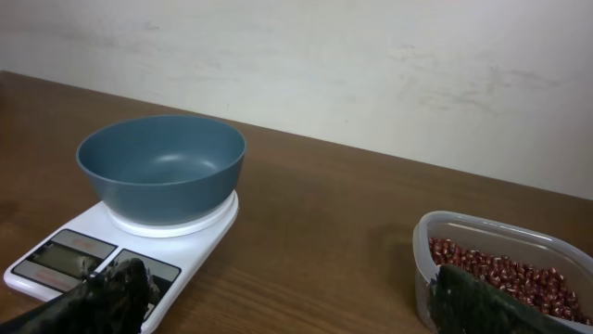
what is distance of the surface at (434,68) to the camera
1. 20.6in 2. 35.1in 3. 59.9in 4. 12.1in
1. 20.6in
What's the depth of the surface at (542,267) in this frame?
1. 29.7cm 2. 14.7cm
1. 29.7cm
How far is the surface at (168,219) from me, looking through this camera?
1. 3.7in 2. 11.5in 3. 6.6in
2. 11.5in
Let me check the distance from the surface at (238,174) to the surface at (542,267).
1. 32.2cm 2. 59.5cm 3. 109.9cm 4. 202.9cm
1. 32.2cm
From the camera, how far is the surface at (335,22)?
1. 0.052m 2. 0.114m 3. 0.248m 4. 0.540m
4. 0.540m
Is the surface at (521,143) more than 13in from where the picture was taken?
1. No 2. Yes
2. Yes
